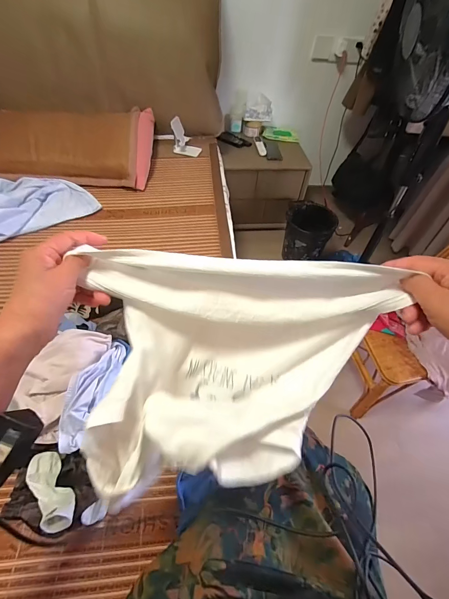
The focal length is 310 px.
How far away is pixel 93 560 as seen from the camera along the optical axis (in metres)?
0.497

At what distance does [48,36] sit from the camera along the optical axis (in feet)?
3.871

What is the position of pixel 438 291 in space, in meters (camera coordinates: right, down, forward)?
(0.197, -0.007, 0.283)

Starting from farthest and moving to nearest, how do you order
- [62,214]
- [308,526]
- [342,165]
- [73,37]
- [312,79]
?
1. [342,165]
2. [312,79]
3. [73,37]
4. [62,214]
5. [308,526]

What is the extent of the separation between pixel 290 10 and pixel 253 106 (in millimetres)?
386

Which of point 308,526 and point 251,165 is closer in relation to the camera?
point 308,526

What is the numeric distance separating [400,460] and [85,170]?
5.151 ft

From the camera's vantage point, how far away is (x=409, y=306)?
0.311 m

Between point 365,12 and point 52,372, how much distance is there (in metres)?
1.844

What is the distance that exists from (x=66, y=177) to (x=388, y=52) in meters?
1.267

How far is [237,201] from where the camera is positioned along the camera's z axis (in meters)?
1.595

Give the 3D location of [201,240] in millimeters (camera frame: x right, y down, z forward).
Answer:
(-73, -187, 979)

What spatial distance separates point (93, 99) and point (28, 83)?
24.6 cm

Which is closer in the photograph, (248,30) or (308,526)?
(308,526)

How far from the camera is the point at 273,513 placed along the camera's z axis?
487 mm

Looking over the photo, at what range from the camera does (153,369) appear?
1.150ft

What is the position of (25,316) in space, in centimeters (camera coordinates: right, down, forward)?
(-18.5, 1.6, 28.7)

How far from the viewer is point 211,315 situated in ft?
1.132

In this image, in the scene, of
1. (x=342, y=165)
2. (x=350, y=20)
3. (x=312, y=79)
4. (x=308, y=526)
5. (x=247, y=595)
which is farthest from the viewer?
(x=342, y=165)

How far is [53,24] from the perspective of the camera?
1.160 meters

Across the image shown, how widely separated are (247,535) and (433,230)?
167.9cm

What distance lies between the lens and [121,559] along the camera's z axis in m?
0.505

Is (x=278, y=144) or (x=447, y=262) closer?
(x=447, y=262)
